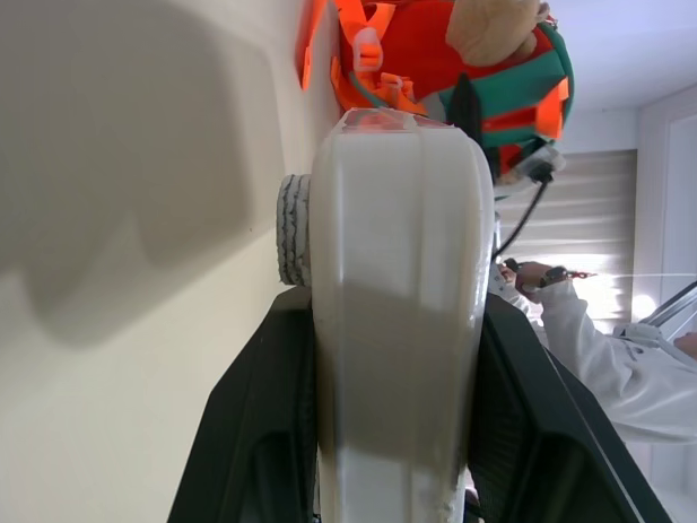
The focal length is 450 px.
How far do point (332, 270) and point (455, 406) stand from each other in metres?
0.028

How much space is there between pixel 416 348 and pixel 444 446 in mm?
18

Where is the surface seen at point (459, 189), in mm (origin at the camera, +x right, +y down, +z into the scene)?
(16, -11, 66)

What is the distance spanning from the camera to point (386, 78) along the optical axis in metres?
0.389

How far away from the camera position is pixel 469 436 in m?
0.073

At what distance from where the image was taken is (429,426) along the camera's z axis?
70 mm

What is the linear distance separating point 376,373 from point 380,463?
17 millimetres

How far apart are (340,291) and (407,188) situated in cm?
1.8

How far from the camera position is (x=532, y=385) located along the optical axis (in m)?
0.060

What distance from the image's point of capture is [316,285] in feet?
0.225

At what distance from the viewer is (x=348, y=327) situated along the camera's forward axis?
6.7 cm

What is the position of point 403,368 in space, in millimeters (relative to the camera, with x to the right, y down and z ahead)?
(8, 16, 67)

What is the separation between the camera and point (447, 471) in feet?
0.237

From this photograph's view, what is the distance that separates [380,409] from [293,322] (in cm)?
2.0

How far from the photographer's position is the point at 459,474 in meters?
0.073

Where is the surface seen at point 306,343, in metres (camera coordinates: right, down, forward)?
(-0.006, 0.013, 0.068)

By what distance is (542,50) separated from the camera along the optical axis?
14.02 inches
